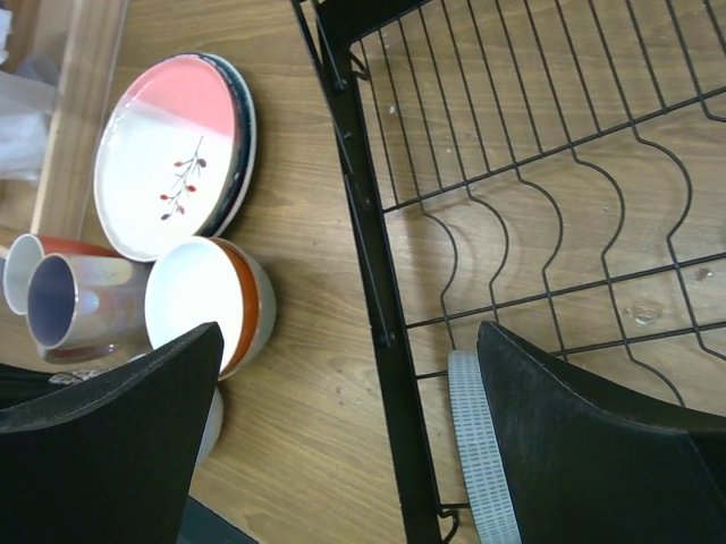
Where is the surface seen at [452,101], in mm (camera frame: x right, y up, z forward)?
(67, 135, 345)

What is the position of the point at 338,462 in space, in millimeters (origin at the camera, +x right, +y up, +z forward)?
(-23, -159, 374)

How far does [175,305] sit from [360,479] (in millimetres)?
219

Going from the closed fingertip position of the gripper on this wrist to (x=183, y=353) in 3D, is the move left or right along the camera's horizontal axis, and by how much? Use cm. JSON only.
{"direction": "left", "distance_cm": 4.3}

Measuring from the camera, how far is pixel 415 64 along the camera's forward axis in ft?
1.192

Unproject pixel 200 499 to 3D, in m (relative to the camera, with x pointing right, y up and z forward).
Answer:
(-0.169, -0.229, 0.448)

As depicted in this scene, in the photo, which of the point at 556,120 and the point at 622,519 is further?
the point at 556,120

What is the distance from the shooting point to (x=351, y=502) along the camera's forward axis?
0.367 metres

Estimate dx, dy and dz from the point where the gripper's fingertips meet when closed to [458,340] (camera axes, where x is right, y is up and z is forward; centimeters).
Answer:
(7.5, -3.0, 18.3)

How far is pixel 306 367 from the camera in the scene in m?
0.396

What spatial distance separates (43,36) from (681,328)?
843mm

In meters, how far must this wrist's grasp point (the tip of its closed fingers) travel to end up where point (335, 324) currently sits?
0.238

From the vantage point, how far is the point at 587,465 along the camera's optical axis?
0.249ft

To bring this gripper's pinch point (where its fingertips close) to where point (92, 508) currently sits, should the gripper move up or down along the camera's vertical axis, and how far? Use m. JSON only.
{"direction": "down", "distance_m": 0.023}

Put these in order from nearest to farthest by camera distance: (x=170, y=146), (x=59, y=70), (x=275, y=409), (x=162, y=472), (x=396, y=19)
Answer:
(x=162, y=472)
(x=396, y=19)
(x=275, y=409)
(x=170, y=146)
(x=59, y=70)

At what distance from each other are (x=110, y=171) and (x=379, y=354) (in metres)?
0.387

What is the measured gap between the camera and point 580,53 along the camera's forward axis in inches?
11.92

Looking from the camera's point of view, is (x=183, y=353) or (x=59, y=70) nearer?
(x=183, y=353)

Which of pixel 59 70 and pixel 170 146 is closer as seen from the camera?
pixel 170 146

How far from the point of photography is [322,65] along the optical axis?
1.014 ft

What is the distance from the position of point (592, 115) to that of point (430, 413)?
0.788 feet

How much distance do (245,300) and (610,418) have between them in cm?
29.4

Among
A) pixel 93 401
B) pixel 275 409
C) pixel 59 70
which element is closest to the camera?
pixel 93 401

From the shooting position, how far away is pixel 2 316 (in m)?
0.669

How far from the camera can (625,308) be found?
28.1 centimetres

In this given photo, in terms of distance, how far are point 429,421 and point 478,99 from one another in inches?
9.75

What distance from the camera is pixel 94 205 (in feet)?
1.869
